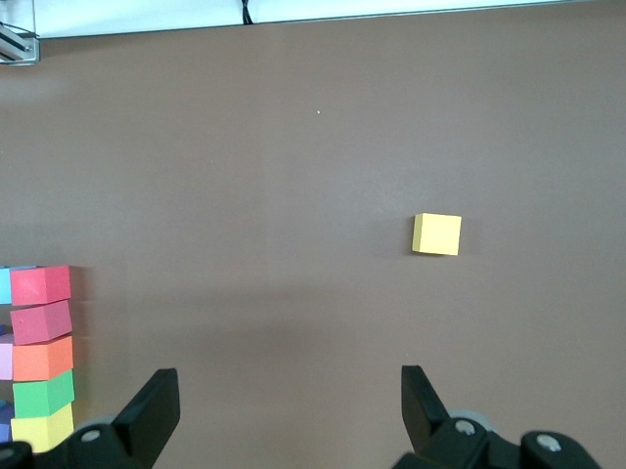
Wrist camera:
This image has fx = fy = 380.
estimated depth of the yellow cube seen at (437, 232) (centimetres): 60
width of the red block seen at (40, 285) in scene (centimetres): 6
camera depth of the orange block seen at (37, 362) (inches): 25
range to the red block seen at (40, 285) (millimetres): 628
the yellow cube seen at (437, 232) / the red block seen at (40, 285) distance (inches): 26
